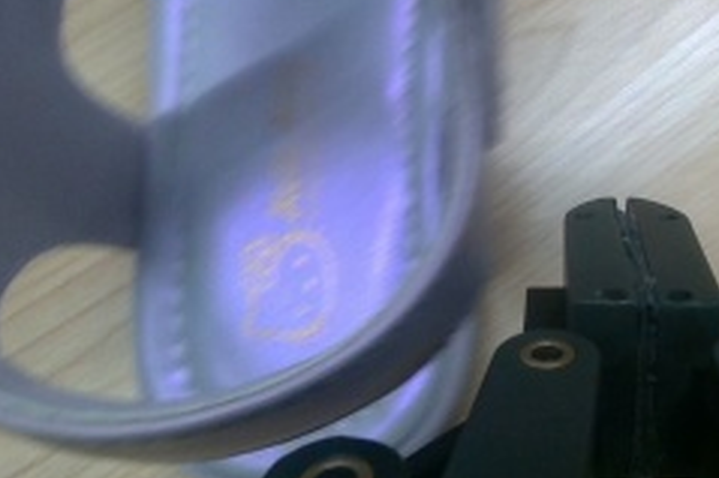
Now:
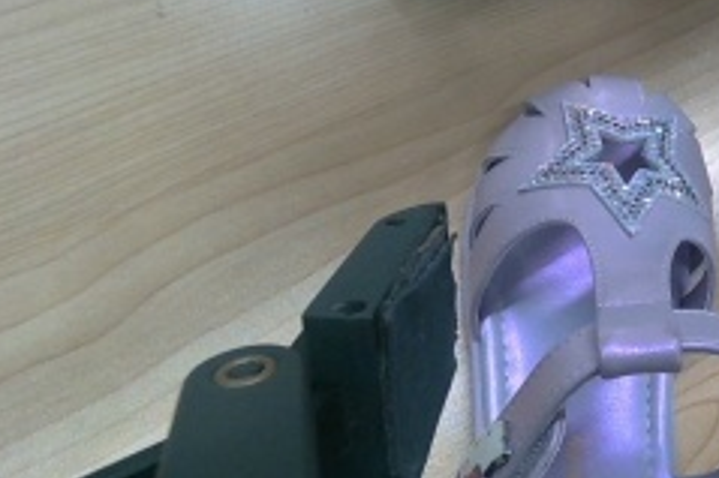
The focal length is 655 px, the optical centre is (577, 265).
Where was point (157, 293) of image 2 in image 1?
out of view
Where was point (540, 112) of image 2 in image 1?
out of view
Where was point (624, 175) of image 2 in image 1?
out of view
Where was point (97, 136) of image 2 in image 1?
out of view
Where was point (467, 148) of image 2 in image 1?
out of view
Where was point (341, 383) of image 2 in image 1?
on the gripper
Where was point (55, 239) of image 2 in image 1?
out of view
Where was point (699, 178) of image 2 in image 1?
out of view
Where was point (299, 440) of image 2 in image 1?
on the gripper
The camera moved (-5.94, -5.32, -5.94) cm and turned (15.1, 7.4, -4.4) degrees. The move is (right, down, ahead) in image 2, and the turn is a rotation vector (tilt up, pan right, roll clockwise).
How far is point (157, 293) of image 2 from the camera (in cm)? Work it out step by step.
In image 1: out of view, so can't triangulate
Depth ≈ 17.7 cm
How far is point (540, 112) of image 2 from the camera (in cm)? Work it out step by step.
In image 1: out of view, so can't triangulate
Depth ≈ 18.4 cm
